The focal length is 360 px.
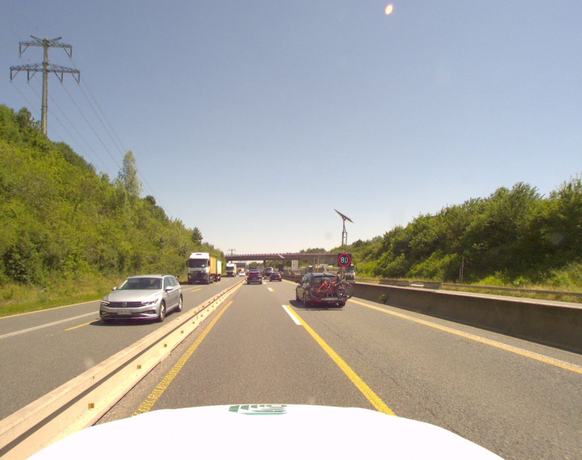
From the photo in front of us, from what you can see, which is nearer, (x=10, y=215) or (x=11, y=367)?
(x=11, y=367)

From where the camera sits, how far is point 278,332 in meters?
8.67

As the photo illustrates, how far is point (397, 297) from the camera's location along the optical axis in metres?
15.9

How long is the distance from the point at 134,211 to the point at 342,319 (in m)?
45.5

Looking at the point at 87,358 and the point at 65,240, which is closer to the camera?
the point at 87,358

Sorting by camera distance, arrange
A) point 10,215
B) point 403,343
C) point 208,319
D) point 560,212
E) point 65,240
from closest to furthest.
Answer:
point 403,343 < point 208,319 < point 10,215 < point 65,240 < point 560,212

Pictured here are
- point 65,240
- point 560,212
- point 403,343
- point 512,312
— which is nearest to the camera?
point 403,343

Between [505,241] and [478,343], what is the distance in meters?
50.6

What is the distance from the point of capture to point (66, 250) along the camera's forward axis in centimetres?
2246

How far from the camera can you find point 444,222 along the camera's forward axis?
6831cm

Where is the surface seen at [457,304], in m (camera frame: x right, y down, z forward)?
(4.99, 2.29, 11.34)

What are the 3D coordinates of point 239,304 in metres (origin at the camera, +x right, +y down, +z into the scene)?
(-2.45, 3.46, 16.51)

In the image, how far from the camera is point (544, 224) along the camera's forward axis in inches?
1754

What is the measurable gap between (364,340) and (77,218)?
95.5ft

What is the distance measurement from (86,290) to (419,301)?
798 inches

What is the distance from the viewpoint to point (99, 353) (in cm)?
623

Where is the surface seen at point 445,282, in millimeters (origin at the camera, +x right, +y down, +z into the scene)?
(19576, 6930, 48285)

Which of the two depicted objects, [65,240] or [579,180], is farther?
[579,180]

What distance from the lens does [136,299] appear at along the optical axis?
10900 mm

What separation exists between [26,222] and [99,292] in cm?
627

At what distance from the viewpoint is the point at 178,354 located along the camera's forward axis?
20.7ft

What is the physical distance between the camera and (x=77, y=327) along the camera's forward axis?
9.39 meters

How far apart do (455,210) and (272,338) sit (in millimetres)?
63743
